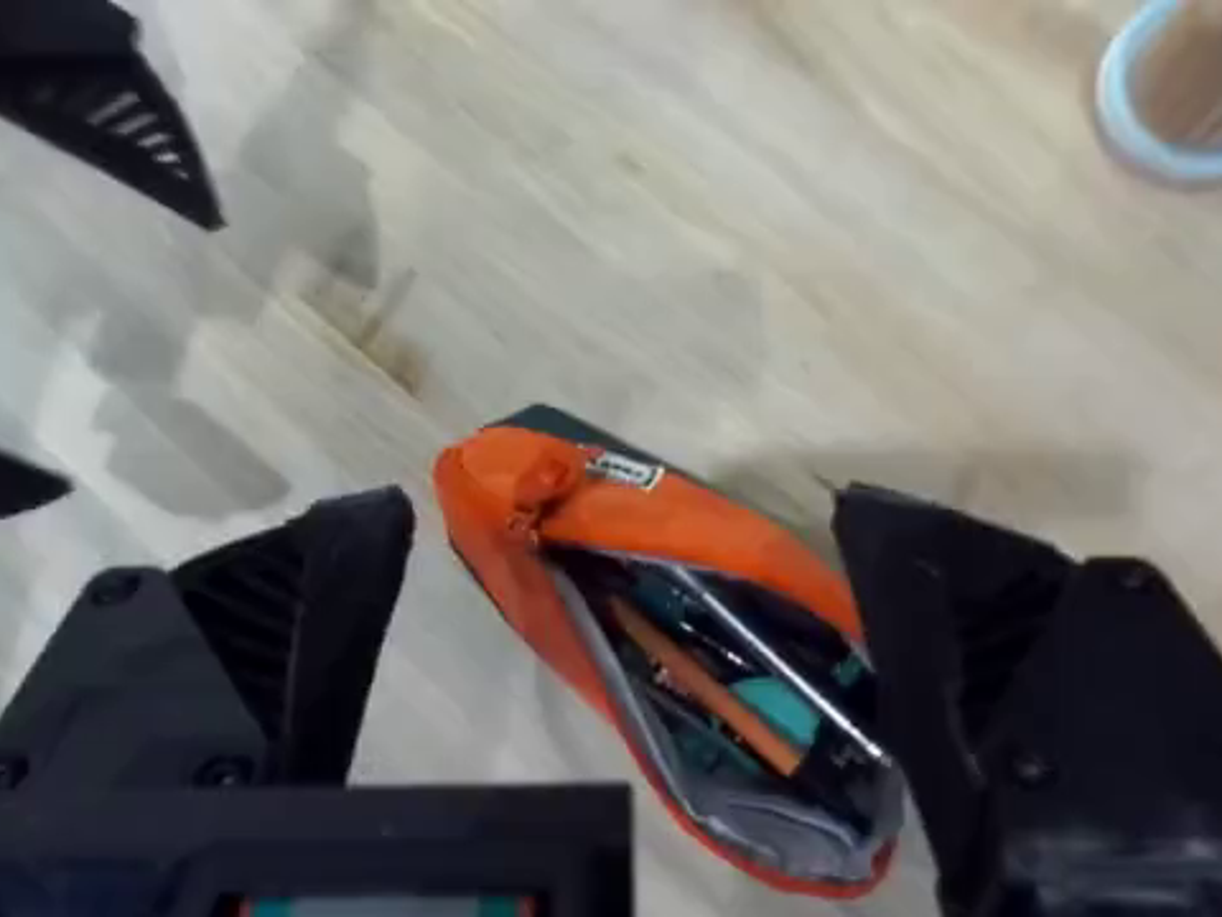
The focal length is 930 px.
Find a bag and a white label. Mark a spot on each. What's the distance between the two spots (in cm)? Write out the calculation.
Bag: pixel (675, 607), depth: about 37.0 cm
White label: pixel (614, 467), depth: about 37.1 cm
Gap across the image: about 6.1 cm
Depth gap = 37.1 - 37.0 = 0.1 cm
Straight-line distance = sqrt(gap across the image^2 + depth gap^2) = sqrt(6.1^2 + 0.1^2) = 6.1 cm
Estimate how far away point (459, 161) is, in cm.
43.3
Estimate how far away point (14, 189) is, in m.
0.461
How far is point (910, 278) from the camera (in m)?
0.403
